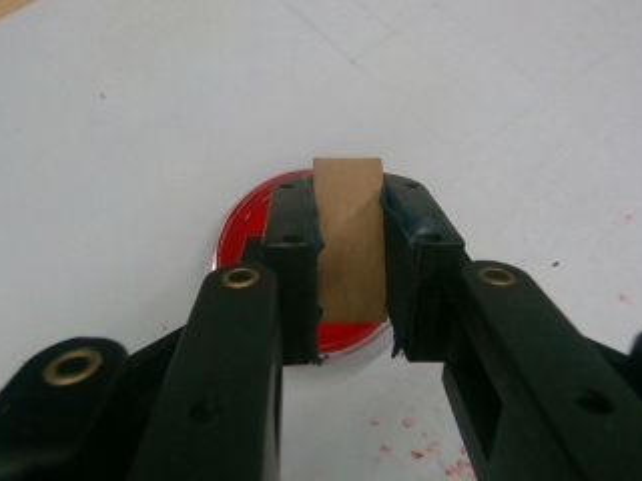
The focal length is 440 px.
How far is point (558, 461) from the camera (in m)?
0.05
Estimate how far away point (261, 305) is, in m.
0.07
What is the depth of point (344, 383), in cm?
16.9
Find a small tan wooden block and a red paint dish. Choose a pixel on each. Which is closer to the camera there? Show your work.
Small tan wooden block: at (348, 177), depth: about 10.6 cm
Red paint dish: at (342, 335), depth: about 16.1 cm
Comparison: 10.6 < 16.1
Answer: small tan wooden block
